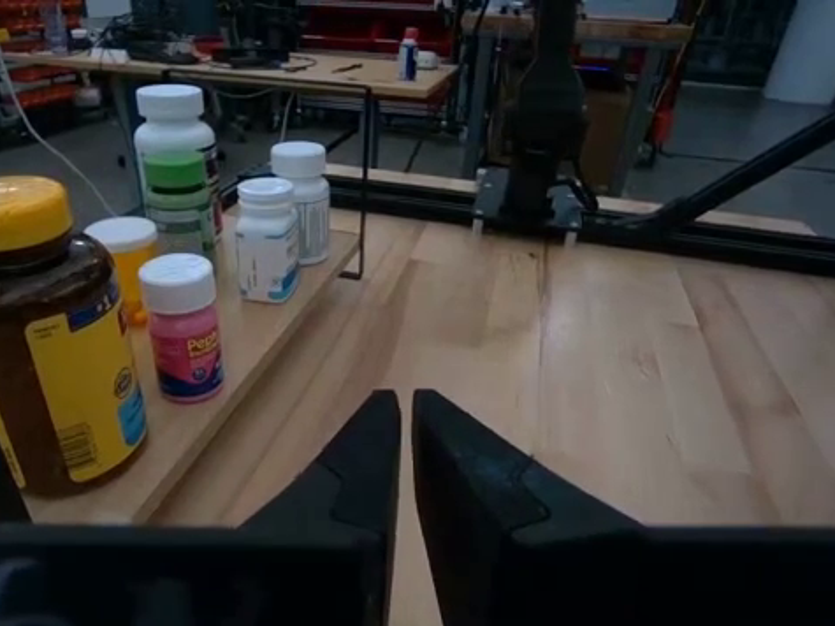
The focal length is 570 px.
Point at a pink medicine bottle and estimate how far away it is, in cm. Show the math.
Position in the image: (174, 275)
Edges: (172, 254), (196, 399)
Apparent size = sqrt((196 - 172)^2 + (399 - 254)^2) = 147 px
True size: about 8.3 cm
Depth = focal length * true size / apparent size = 570 * 8.3 / 147 = 32.2 cm
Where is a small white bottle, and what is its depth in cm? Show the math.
Position in the image: (269, 218)
Edges: (267, 178), (267, 301)
Apparent size = 301 - 178 = 123 px
True size: about 8.9 cm
Depth = focal length * true size / apparent size = 570 * 8.9 / 123 = 41.2 cm
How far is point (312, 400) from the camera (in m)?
0.41
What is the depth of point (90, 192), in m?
2.90
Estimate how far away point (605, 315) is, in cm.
52.5
